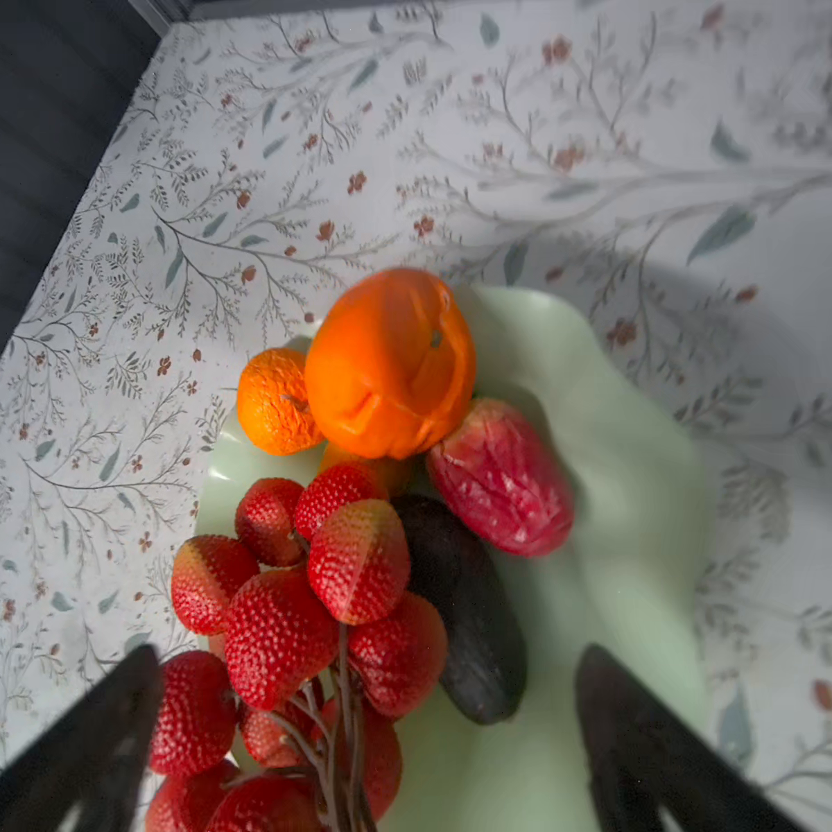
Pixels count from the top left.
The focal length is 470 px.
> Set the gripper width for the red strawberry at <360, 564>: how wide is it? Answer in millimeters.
approx. 34mm
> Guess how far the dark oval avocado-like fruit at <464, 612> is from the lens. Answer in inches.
approx. 7.5in
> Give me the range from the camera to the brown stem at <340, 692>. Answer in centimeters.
approx. 15.2cm
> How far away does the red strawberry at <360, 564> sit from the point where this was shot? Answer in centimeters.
approx. 15.3cm
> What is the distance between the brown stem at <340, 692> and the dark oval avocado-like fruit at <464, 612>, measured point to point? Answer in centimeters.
approx. 6.1cm
